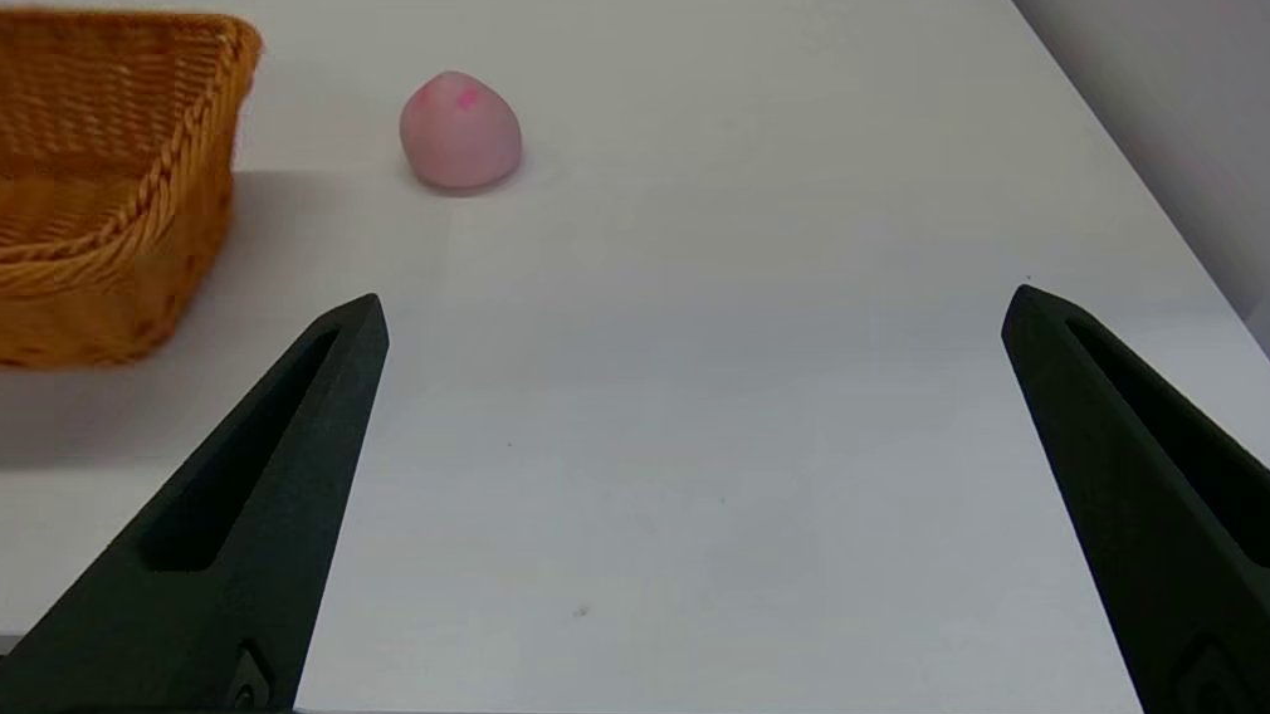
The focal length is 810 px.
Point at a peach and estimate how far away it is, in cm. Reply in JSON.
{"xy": [460, 132], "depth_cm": 41.4}
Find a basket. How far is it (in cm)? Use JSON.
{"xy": [15, 182], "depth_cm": 43.0}
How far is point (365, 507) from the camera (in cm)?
29.8
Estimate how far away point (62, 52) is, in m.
0.39
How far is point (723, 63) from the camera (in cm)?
53.5
